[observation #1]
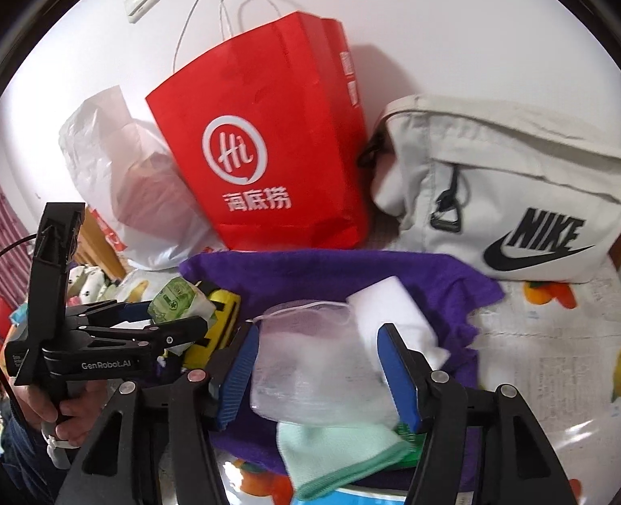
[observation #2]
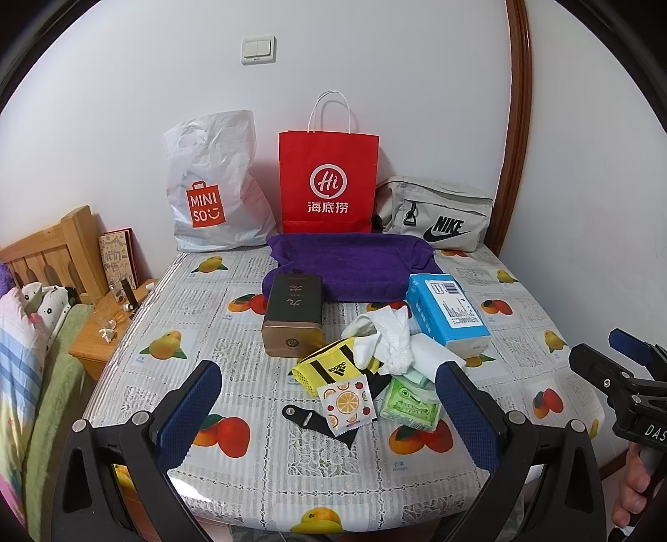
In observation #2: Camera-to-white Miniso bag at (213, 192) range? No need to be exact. Roughly 47 centimetres
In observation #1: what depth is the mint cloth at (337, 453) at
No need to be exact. Roughly 11 centimetres
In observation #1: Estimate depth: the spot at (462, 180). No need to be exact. Roughly 18 centimetres
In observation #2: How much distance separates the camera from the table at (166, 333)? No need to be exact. Roughly 37 centimetres
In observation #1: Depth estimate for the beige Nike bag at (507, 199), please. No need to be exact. Roughly 16 centimetres
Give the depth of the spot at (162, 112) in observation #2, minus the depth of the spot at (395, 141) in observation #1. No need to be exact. 28 centimetres
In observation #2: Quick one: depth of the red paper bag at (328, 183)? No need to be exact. Roughly 56 centimetres
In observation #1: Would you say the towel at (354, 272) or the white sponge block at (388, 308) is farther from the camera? The towel
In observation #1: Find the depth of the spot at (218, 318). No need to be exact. Roughly 25 centimetres
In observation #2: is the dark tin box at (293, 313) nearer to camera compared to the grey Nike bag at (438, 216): Yes
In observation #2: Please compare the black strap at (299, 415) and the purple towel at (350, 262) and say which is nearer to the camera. The black strap
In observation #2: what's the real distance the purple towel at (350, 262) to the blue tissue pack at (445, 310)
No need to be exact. Roughly 25 centimetres
